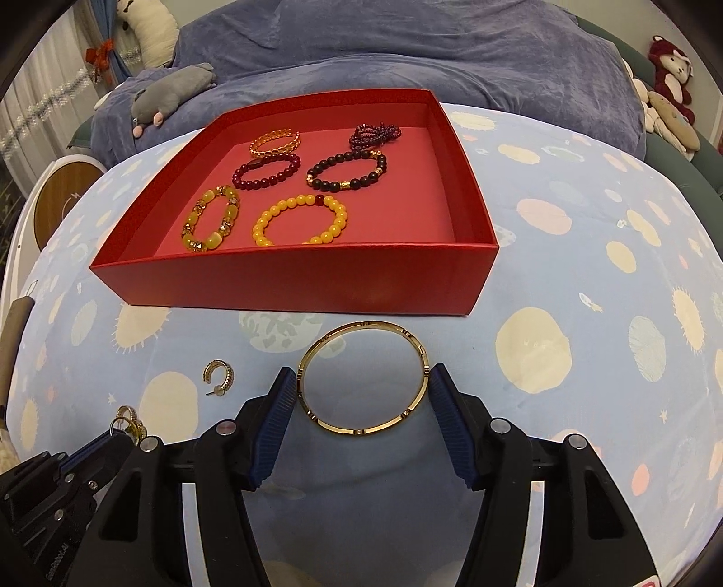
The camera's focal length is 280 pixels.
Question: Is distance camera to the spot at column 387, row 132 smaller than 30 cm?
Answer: yes

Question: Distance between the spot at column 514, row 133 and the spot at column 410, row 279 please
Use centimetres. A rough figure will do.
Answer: 30 cm

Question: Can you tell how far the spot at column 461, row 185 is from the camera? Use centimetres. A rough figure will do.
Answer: 14 cm

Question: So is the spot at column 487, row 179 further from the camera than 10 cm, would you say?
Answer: yes

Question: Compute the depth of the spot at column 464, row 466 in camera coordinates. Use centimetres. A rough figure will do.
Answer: 7 cm

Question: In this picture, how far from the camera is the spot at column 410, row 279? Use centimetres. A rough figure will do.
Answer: 11 cm

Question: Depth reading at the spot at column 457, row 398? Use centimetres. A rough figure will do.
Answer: 9 cm

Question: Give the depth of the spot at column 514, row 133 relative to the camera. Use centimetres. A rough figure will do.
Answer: 26 cm

